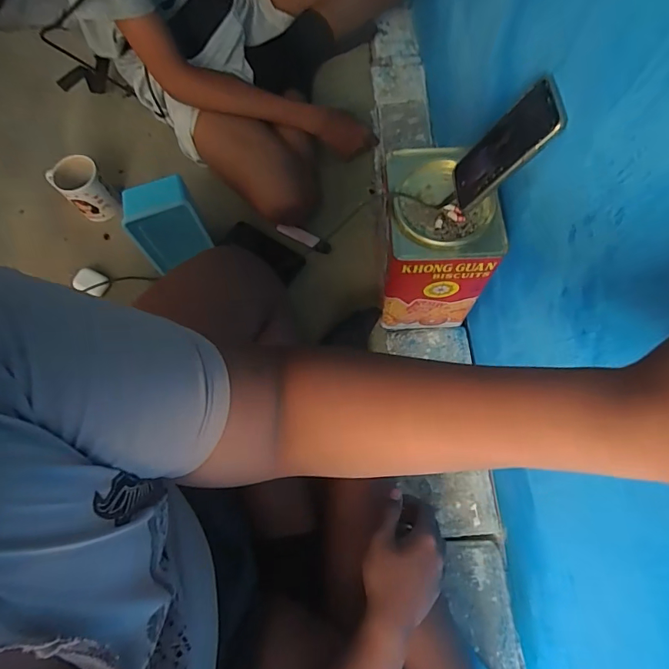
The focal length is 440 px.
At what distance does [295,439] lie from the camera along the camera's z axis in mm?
316

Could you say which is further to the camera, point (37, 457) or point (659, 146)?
point (659, 146)

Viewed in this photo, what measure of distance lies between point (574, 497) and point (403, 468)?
9.80 inches

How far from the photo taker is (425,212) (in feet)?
1.86

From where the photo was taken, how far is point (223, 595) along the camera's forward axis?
1.441ft

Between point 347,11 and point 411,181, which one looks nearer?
point 411,181

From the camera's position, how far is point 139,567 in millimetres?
253

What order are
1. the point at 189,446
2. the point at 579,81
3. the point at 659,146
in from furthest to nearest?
the point at 579,81
the point at 659,146
the point at 189,446

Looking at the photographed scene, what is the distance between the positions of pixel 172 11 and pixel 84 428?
0.84 m

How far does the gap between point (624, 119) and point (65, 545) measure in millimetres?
458

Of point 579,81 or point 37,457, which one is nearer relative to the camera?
point 37,457

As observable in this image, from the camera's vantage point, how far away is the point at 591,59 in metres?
0.38

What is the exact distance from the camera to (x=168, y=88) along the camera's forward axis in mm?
772

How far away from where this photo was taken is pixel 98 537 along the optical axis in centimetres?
22.0

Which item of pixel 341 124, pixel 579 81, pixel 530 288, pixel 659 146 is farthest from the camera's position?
pixel 341 124

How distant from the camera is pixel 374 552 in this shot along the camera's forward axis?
1.505 feet

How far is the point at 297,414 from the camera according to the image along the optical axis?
311 millimetres

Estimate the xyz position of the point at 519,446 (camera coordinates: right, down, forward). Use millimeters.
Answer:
(108, 66, 256)

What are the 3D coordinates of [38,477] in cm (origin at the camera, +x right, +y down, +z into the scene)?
(-13.2, 6.3, 19.5)

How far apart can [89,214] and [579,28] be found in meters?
0.82

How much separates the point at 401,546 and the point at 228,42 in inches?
35.62

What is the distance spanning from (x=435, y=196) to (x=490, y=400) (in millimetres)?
383

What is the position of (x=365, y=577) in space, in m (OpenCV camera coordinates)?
(0.032, 0.249, 0.449)
